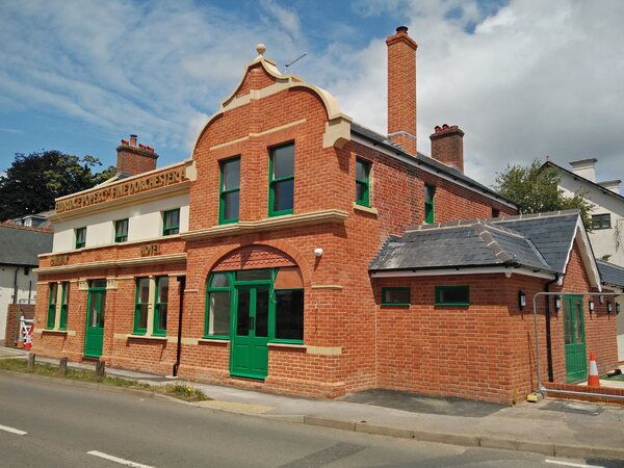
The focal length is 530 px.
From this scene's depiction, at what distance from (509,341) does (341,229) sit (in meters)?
4.63

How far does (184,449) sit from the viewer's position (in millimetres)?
7879

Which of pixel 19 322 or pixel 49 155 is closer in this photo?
pixel 19 322

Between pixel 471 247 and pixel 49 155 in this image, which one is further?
pixel 49 155

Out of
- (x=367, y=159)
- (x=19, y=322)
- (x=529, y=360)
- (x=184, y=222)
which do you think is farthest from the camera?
(x=19, y=322)

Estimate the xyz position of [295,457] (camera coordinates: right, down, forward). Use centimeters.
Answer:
(-23, 322, 762)

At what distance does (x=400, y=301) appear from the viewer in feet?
44.7

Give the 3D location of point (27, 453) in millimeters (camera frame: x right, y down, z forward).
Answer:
(-4019, 3108, 7457)

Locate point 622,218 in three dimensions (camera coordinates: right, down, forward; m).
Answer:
(19.63, -0.95, 33.38)

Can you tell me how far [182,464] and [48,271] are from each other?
1995cm

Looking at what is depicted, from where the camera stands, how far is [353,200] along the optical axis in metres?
13.6

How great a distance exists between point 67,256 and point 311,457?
19118 millimetres

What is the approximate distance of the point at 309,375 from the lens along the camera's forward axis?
498 inches

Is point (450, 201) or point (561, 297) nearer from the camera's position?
point (561, 297)

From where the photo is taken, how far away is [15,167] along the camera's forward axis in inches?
2222

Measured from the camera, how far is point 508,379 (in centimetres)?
1131

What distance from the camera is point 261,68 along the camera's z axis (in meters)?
15.2

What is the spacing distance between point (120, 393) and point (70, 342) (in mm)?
9759

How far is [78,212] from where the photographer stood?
23.3 meters

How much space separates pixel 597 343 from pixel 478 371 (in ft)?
21.1

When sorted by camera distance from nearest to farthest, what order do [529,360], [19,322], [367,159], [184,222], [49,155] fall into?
[529,360]
[367,159]
[184,222]
[19,322]
[49,155]

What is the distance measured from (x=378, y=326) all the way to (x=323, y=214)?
11.2 feet

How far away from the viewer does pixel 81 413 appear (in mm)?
10633
